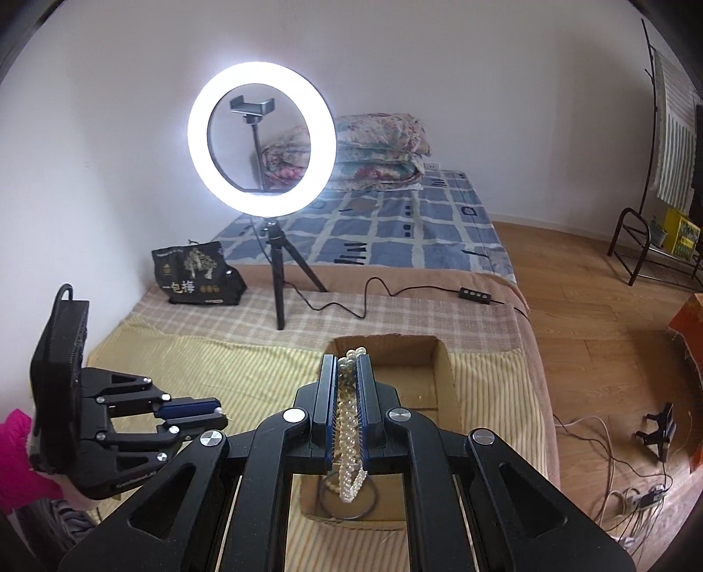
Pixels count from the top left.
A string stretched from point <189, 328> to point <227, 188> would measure 319 mm.
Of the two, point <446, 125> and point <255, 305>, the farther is point <446, 125>.
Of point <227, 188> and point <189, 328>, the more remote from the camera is point <189, 328>.
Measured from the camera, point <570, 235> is 1317 mm away.
